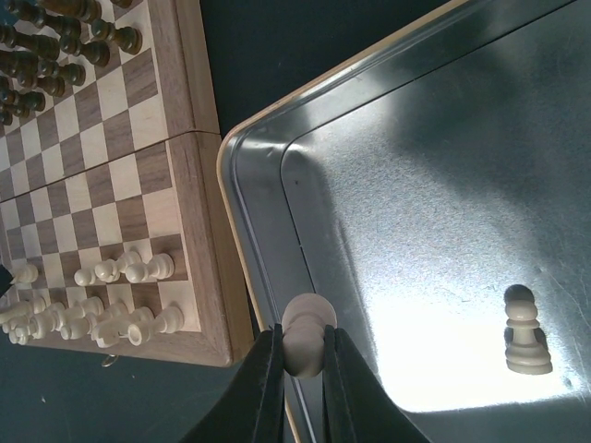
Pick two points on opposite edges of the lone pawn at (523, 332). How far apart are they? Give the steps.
True span: about 2.9 cm
Edges: (518, 300), (530, 373)
Apparent span = sqrt((530 - 518)^2 + (373 - 300)^2) = 74 px
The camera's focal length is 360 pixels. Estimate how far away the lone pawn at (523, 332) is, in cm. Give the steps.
Depth = focal length * true span / apparent span = 360 * 2.9 / 74 = 14.1 cm
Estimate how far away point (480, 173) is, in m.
0.156
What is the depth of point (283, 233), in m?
0.193
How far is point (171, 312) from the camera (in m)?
0.229
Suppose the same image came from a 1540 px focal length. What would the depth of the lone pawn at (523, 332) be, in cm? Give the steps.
Depth = focal length * true span / apparent span = 1540 * 2.9 / 74 = 60.4 cm
